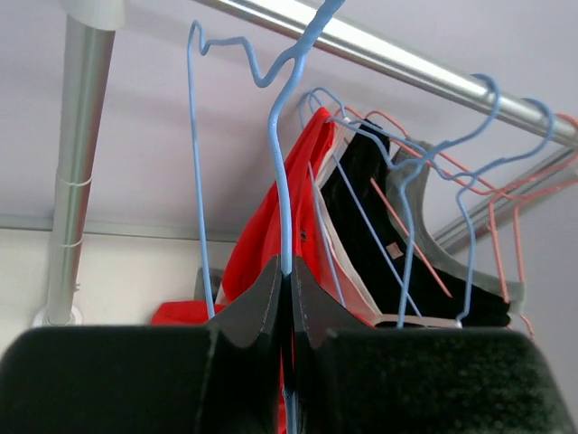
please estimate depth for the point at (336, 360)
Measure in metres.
approximately 0.033 metres

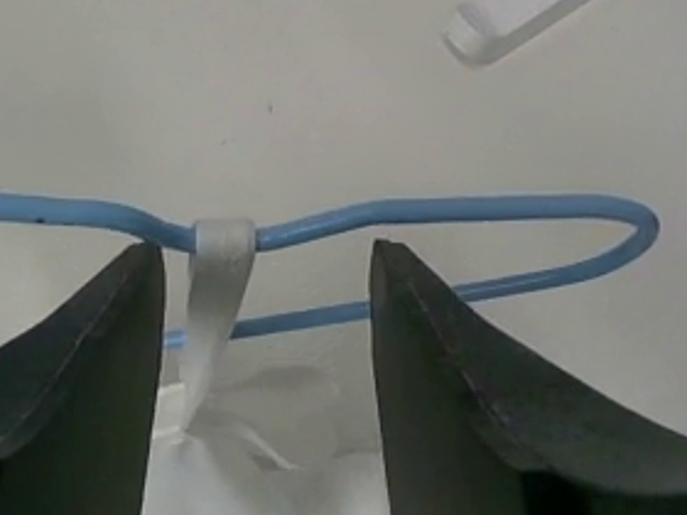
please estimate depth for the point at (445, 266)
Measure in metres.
approximately 0.487 metres

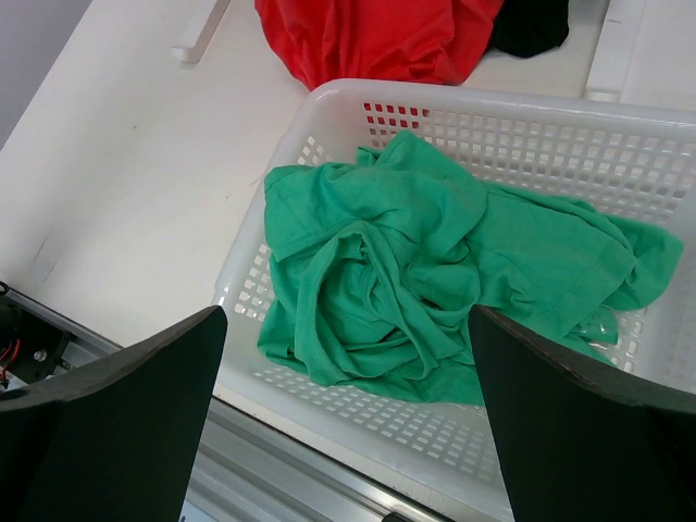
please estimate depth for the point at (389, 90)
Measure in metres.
approximately 0.337 metres

